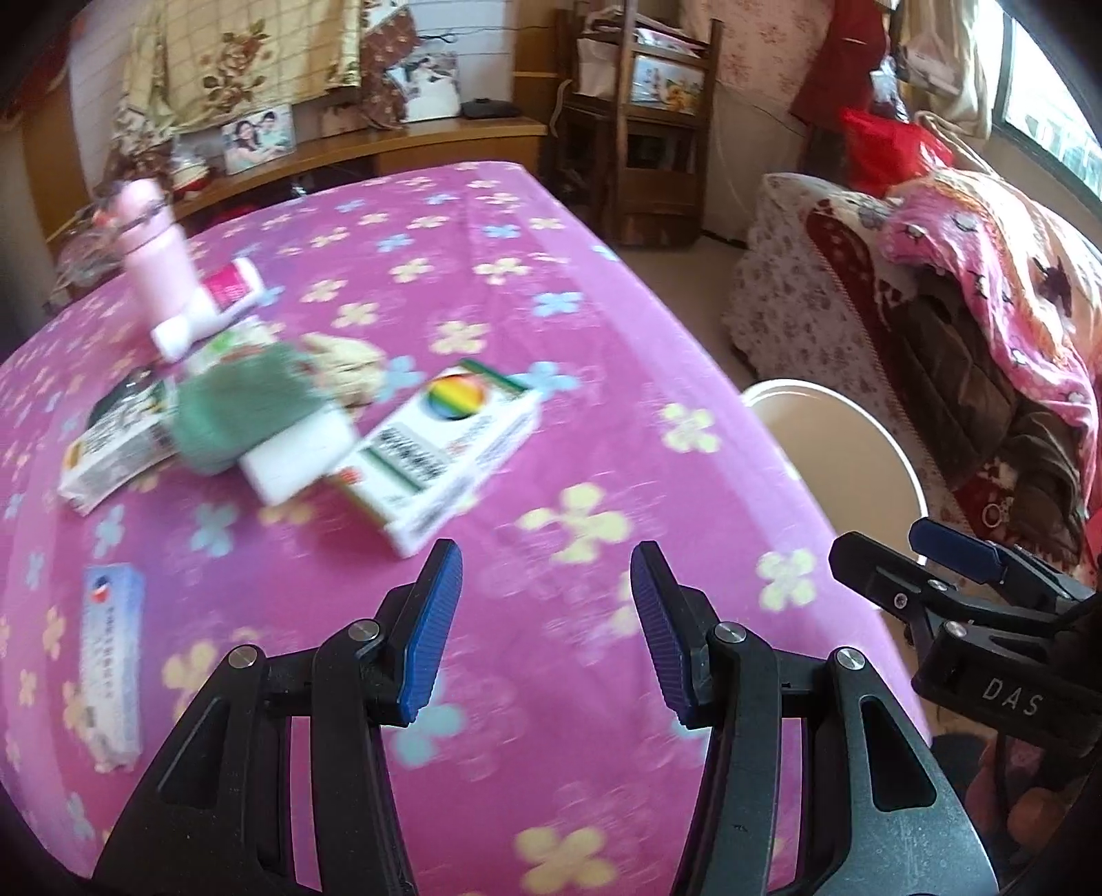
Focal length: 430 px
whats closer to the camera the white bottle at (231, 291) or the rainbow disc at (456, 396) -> The rainbow disc is closer to the camera.
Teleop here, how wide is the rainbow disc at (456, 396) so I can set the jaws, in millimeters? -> Approximately 31 mm.
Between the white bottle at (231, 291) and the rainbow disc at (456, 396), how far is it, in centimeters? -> My estimate is 25.7 cm.
